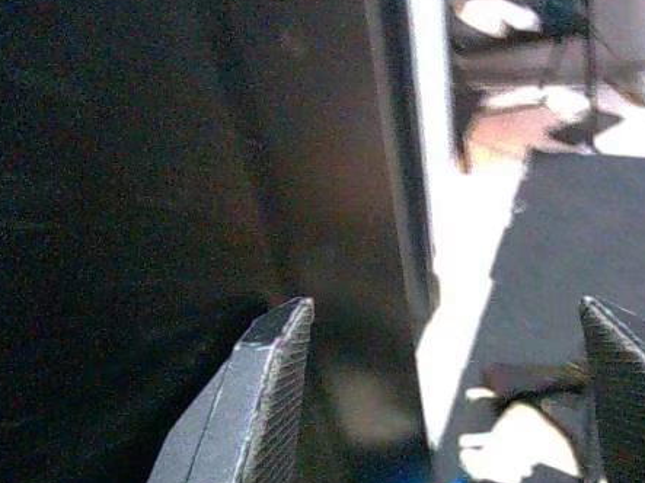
- 3D distance between the point at (476, 441) and the point at (430, 79): 80 centimeters
- 3D distance between the point at (554, 419) and the point at (603, 357): 26 centimeters
- 3D distance between the point at (268, 386) and the point at (618, 351): 5 centimeters
